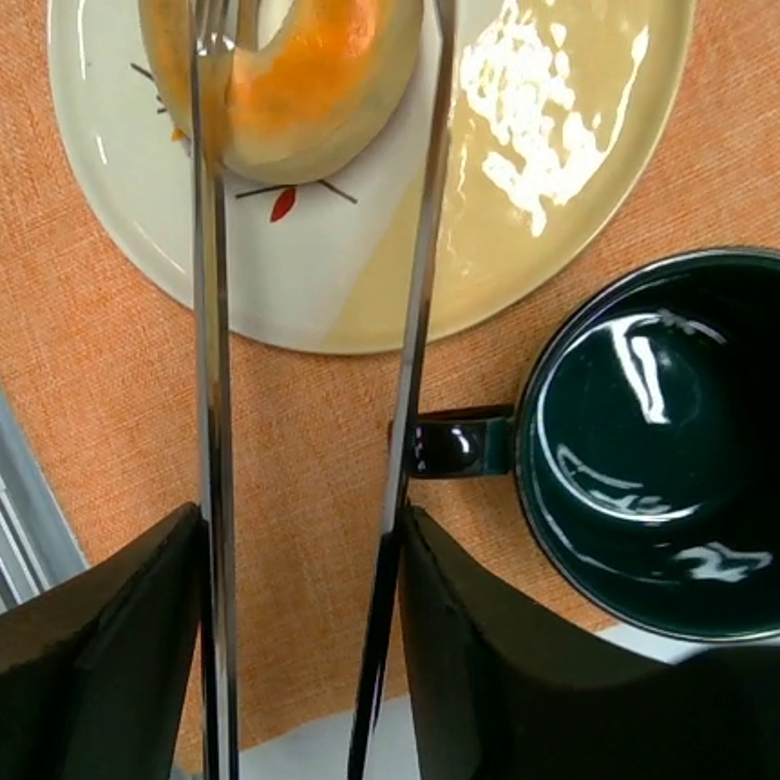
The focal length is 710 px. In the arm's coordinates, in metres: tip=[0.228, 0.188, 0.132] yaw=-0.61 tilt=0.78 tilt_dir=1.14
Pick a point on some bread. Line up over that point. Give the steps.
Bread: pixel (295, 85)
Where the gripper would land: (367, 450)
Gap right in the picture ≈ -0.013 m
Gap up in the picture ≈ 0.107 m
Picture right, in the arm's axes = (cos(yaw), sin(yaw)) = (cos(-0.61), sin(-0.61)) = (0.820, -0.573)
Picture up, in the arm's axes = (-sin(yaw), cos(yaw)) = (0.573, 0.820)
Move = gap right × picture right + gap up × picture up = -0.013 × (0.820, -0.573) + 0.107 × (0.573, 0.820) = (0.051, 0.095) m
Goal = tip + move = (0.228, 0.188) + (0.051, 0.095) = (0.279, 0.283) m
Distance to move = √(0.051² + 0.095²) = 0.108 m
Lined up before moving (within 0.02 m)? 0.108 ≥ 0.02, so no
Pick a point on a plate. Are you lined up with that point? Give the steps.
Plate: pixel (549, 196)
Where the gripper would land: (367, 450)
Gap right in the picture ≈ 0.059 m
Gap up in the picture ≈ 0.085 m
Picture right, in the arm's axes = (cos(yaw), sin(yaw)) = (cos(-0.61), sin(-0.61)) = (0.820, -0.573)
Picture up, in the arm's axes = (-sin(yaw), cos(yaw)) = (0.573, 0.820)
Move = gap right × picture right + gap up × picture up = 0.059 × (0.820, -0.573) + 0.085 × (0.573, 0.820) = (0.097, 0.036) m
Goal = tip + move = (0.228, 0.188) + (0.097, 0.036) = (0.325, 0.224) m
Distance to move = √(0.097² + 0.036²) = 0.103 m
Lined up (within 0.02 m)? 0.103 ≥ 0.02, so no
